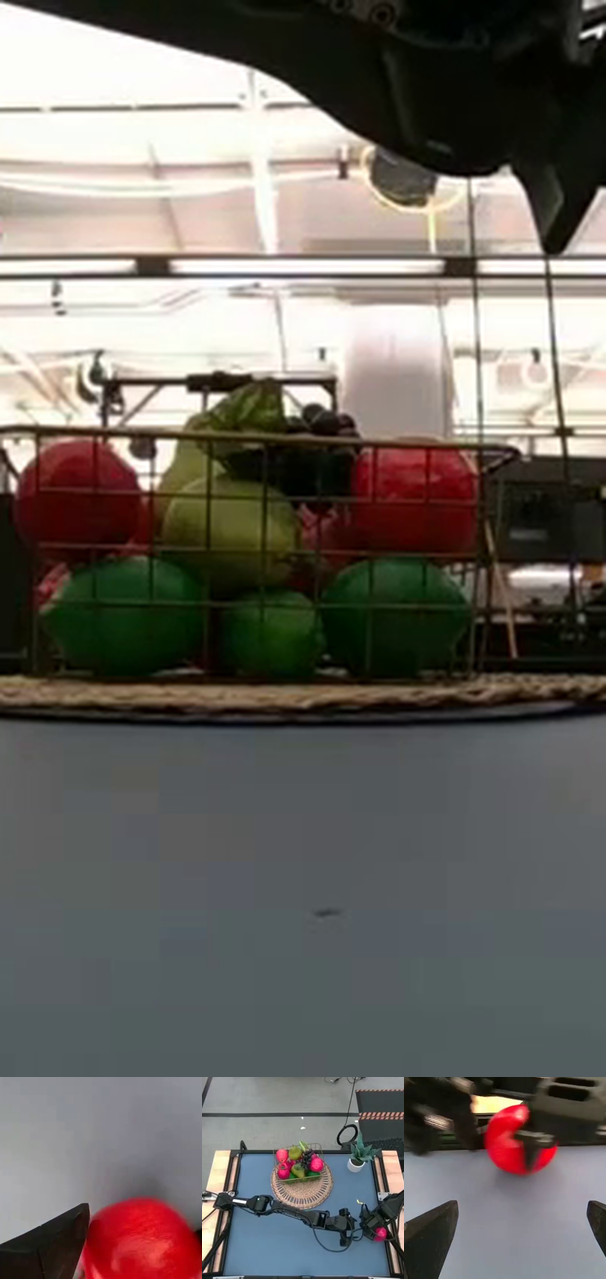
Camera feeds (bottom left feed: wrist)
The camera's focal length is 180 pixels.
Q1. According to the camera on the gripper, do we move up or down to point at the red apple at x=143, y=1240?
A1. Nudge it down.

